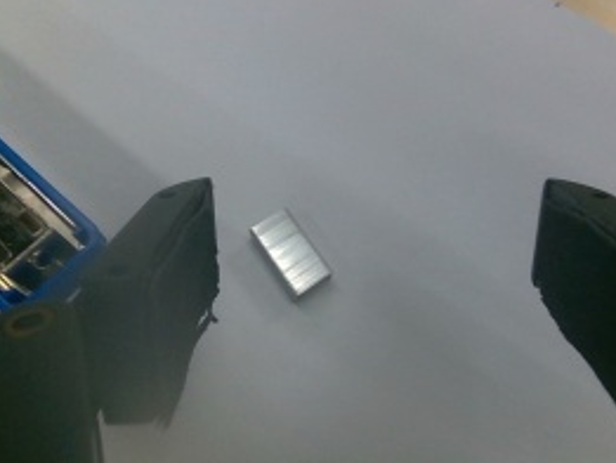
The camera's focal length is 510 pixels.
Planning a pinch grasp on the staples at [291, 251]: how wide is it? -> Roughly 1.2 centimeters.
What's the end-to-end length of the staples at [291, 251]? -> Roughly 2.5 centimeters.
What depth would a depth sensor at the camera report for the staples at [291, 251]? -> Roughly 14.9 centimeters.
